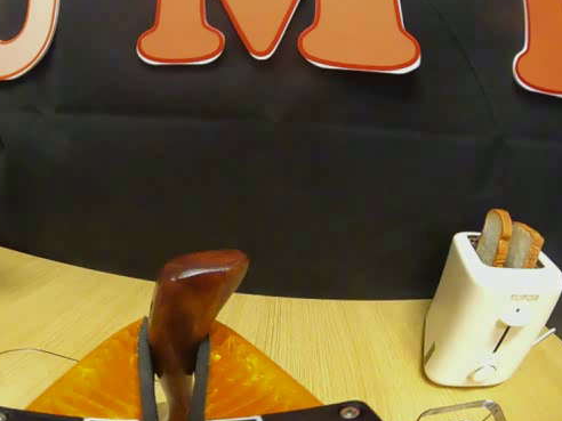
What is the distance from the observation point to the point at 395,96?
1.437ft

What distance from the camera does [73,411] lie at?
0.074 m

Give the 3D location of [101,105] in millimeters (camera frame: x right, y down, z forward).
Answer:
(-252, -169, 454)

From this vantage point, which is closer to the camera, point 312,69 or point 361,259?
point 312,69

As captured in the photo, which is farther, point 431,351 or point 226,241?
point 226,241

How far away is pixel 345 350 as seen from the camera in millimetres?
459

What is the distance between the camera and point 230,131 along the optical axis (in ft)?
1.533

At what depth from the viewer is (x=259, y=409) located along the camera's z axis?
0.090 meters

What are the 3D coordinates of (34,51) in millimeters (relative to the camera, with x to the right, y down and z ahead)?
(-366, -274, 415)

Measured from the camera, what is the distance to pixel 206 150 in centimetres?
48.0

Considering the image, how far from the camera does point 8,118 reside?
45.8cm

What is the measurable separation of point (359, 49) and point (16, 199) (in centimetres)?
61.7

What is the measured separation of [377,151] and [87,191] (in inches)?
17.12

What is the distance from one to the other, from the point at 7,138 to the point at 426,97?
2.139 feet

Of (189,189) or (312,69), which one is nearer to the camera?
(312,69)

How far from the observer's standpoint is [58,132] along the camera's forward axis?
47.1 centimetres

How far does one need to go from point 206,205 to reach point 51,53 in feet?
1.179
